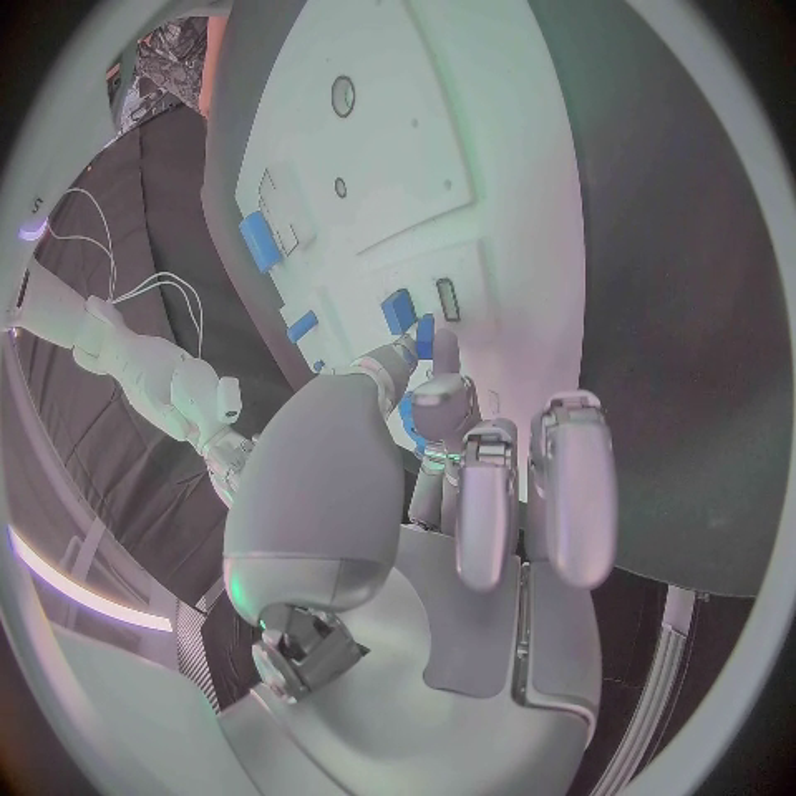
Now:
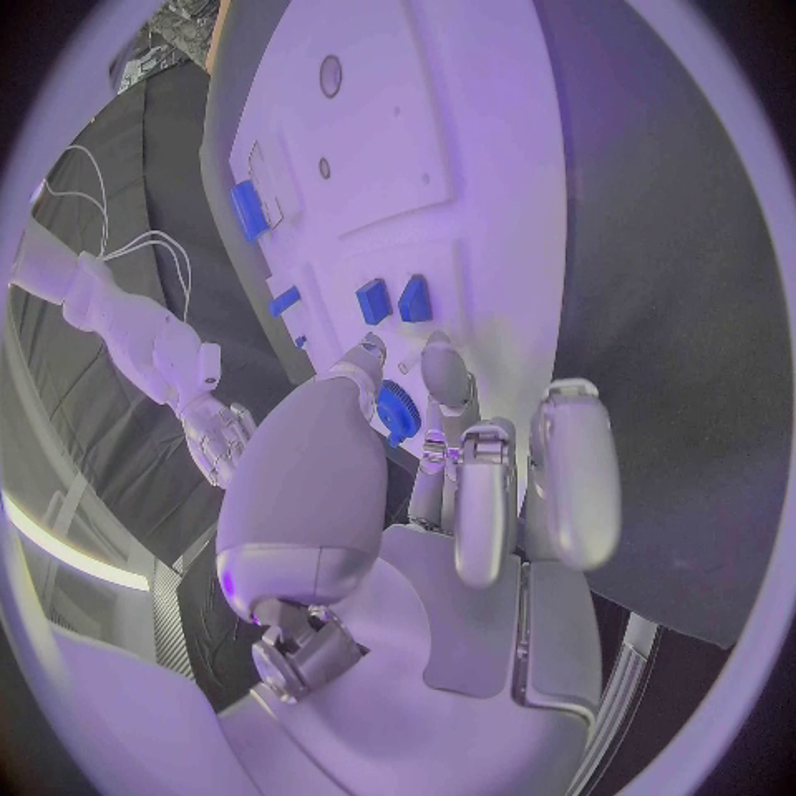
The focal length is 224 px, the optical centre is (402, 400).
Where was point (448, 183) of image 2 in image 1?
[469, 186]
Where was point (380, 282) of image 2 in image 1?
[404, 292]
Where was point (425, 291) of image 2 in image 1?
[451, 293]
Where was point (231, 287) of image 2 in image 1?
[241, 324]
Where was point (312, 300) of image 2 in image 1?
[330, 323]
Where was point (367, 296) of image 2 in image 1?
[393, 306]
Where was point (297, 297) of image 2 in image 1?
[314, 322]
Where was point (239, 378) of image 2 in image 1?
[255, 412]
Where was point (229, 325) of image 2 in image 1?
[242, 362]
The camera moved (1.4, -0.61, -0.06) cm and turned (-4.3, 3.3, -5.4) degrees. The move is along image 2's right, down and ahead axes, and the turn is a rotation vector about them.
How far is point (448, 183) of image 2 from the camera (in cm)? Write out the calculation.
In image 1: (469, 186)
Lens distortion: too large to triangulate
Depth by eye ≈ 8.2 cm
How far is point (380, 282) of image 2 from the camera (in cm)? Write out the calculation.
In image 1: (404, 292)
Lens distortion: too large to triangulate
Depth by eye ≈ 14.1 cm
